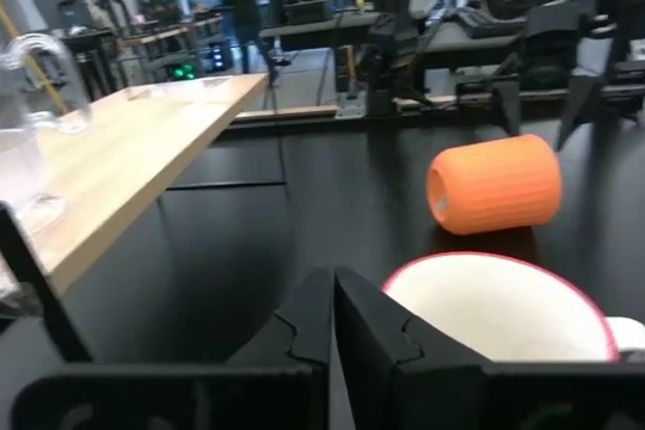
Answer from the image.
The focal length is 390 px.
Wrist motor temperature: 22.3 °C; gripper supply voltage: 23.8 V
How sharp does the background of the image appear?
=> The background appears somewhat blurred and lacks fine detail.
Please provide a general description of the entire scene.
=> A dark gripper extends over a black tabletop, on which an orange cylindrical object lies on its side near a white vessel with a red rim. On the left, a clear, handled container stands on a light wooden surface. The background shows an indoor workspace with tables and assorted dark equipment.
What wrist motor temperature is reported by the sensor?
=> The reported wrist motor temperature is 22.3 °C.
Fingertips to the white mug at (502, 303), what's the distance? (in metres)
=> 0.090
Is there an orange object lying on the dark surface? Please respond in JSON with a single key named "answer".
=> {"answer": "yes"}
